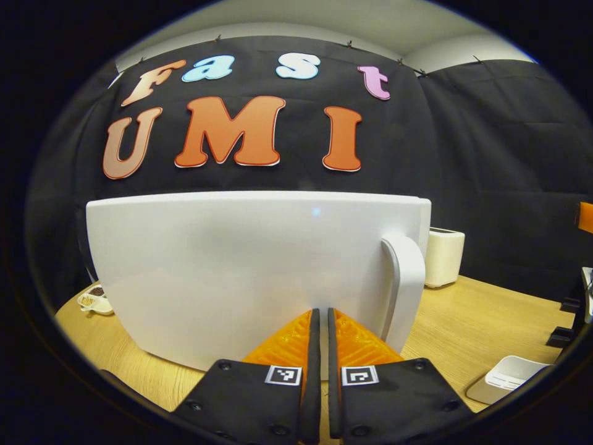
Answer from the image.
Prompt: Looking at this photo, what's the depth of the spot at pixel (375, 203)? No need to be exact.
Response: The camera is 13 centimeters from the spot at pixel (375, 203).

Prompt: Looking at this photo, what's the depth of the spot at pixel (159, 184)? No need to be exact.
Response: The camera is 53 centimeters from the spot at pixel (159, 184).

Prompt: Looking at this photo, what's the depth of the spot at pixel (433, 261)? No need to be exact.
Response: The camera is 40 centimeters from the spot at pixel (433, 261).

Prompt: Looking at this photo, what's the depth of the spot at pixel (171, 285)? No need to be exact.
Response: The camera is 13 centimeters from the spot at pixel (171, 285).

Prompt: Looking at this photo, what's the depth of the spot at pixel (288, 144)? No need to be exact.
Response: The camera is 61 centimeters from the spot at pixel (288, 144).

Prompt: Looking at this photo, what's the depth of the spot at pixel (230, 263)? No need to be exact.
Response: The camera is 13 centimeters from the spot at pixel (230, 263).

